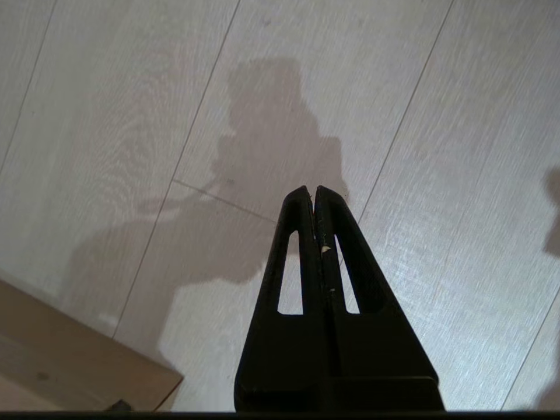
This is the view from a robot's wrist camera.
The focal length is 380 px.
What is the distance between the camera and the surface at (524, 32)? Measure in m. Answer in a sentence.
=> The depth is 0.350 m.
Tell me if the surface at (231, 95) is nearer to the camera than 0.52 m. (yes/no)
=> Yes.
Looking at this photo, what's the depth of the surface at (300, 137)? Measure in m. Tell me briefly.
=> Depth: 0.383 m.
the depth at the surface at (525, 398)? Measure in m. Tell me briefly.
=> Depth: 0.360 m.
